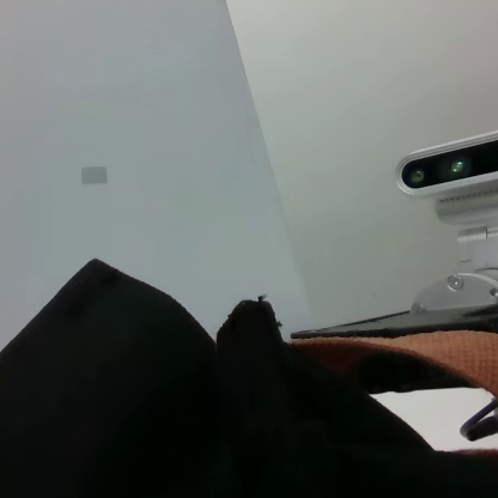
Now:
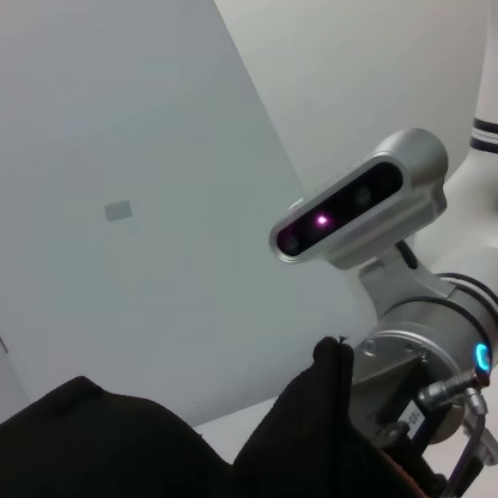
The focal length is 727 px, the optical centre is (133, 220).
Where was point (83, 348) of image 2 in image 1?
[37, 303]
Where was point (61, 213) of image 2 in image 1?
[37, 168]
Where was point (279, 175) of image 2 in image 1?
[255, 167]
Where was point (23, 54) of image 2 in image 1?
[25, 3]
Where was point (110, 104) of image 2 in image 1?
[103, 69]
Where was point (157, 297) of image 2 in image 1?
[117, 265]
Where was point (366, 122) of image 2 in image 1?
[347, 130]
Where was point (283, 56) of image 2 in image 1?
[279, 52]
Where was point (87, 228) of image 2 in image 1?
[61, 187]
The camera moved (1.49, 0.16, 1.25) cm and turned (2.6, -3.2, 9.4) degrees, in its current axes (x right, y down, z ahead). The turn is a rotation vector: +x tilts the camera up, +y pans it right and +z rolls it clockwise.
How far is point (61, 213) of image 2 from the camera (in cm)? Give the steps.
Match in image 1: (37, 168)
Lens distortion: small
Without the rotation = (37, 168) rotated by (-2.6, 3.2, -9.4) degrees = (74, 214)
Parallax in x = 74 − 61 = 13 px
Pixels from centre = 74 − 133 = -59 px
Depth = (focal length × move right − pixels from centre × move ahead) / parallax = (727 × 1.49 − (-59) × 1.25) / 13 = (1083.23 − (-73.75)) / 13 = 1156.98 / 13 = 89.0 cm
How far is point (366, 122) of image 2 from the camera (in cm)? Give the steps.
Match in image 1: (347, 130)
Lens distortion: small
Without the rotation = (347, 130) rotated by (-2.6, 3.2, -9.4) degrees = (375, 124)
Parallax in x = 375 − 366 = 9 px, too small to triangulate
Depth ≈ 83.9 cm
